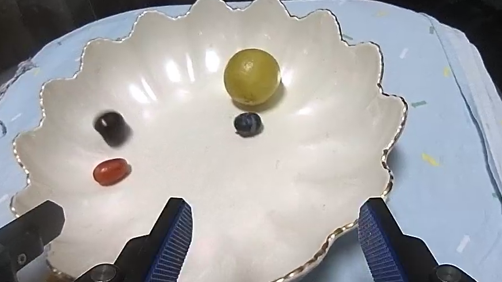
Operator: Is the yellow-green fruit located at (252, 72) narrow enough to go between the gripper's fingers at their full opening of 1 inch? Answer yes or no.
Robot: no
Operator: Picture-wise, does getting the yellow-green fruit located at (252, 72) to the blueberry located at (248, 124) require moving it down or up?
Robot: down
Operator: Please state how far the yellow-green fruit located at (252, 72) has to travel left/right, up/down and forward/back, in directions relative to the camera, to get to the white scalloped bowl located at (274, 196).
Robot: right 0.7 inches, down 3.6 inches, back 1.5 inches
